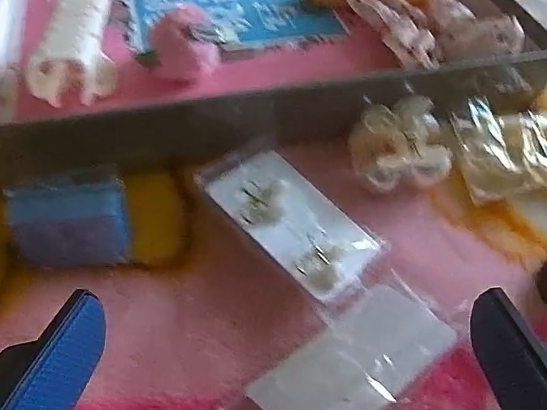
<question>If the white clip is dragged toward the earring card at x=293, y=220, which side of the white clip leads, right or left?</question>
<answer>Right</answer>
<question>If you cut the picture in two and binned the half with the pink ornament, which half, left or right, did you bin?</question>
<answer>Left</answer>
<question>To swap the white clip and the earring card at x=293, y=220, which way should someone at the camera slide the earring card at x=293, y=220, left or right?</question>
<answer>Left</answer>
